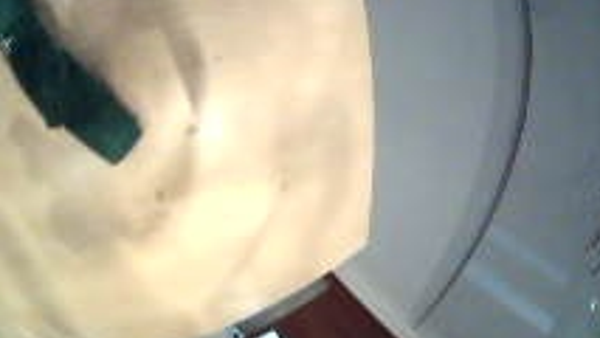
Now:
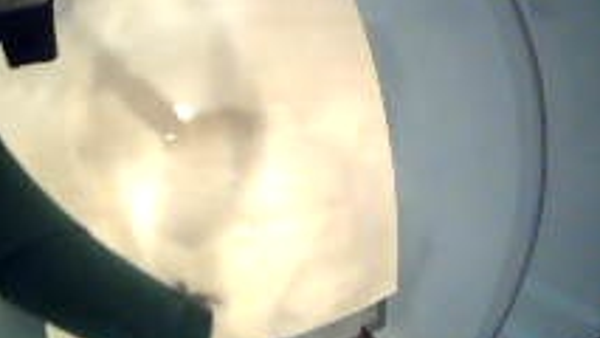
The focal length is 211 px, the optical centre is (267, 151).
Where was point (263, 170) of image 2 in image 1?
[148, 94]
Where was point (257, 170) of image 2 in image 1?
[137, 96]
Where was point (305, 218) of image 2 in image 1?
[240, 172]
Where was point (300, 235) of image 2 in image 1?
[235, 200]
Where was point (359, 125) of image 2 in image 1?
[323, 11]
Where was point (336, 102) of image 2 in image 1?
out of view
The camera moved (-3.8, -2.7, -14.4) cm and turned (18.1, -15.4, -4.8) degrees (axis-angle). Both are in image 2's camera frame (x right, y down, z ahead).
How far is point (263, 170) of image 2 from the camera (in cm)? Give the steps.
In image 1: (148, 94)
Lens distortion: too large to triangulate
Depth ≈ 30.8 cm
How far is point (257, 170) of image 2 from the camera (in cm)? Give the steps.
In image 1: (137, 96)
Lens distortion: too large to triangulate
Depth ≈ 30.7 cm
